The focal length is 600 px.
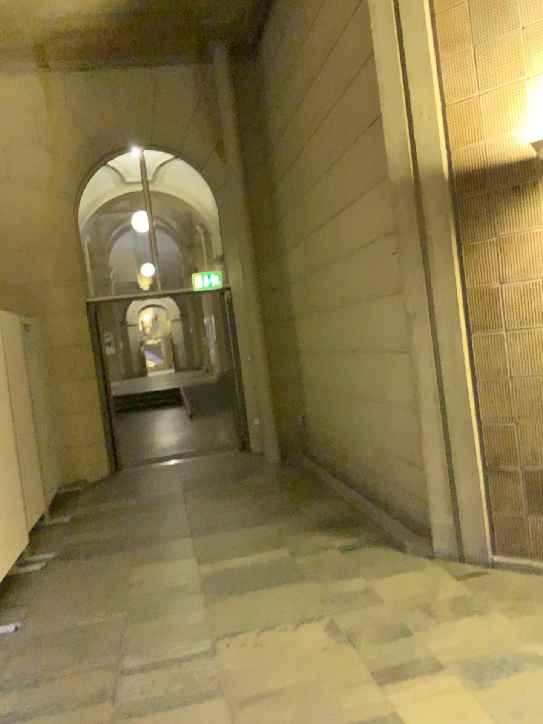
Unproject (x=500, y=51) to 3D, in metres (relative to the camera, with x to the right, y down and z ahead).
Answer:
(1.19, -1.56, 3.12)

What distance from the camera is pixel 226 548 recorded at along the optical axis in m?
4.27

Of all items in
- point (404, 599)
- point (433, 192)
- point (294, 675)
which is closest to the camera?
point (294, 675)

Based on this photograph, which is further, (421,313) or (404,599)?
(421,313)

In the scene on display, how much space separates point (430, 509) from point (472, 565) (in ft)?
1.25

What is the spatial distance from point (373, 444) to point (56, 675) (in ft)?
9.42

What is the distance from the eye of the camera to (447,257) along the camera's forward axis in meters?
3.38

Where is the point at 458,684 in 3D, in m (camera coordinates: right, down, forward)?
(0.74, 1.30, 2.38)

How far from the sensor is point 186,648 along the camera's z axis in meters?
2.92

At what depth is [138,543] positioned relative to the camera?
15.0ft

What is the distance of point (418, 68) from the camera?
3.36 m

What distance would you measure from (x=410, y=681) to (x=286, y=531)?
2.13m

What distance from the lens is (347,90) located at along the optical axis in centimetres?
457

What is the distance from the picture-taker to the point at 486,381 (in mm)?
3359

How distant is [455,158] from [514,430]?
1517 millimetres

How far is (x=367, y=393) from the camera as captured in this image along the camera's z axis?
4918 millimetres

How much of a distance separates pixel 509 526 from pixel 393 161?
217cm

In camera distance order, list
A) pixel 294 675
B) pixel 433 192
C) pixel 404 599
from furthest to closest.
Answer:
pixel 433 192
pixel 404 599
pixel 294 675

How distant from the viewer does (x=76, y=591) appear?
3.79 metres

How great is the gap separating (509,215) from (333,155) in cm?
215

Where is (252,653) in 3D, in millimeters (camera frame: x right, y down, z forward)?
(-85, 1381, 2789)

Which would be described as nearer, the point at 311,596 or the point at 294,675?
the point at 294,675
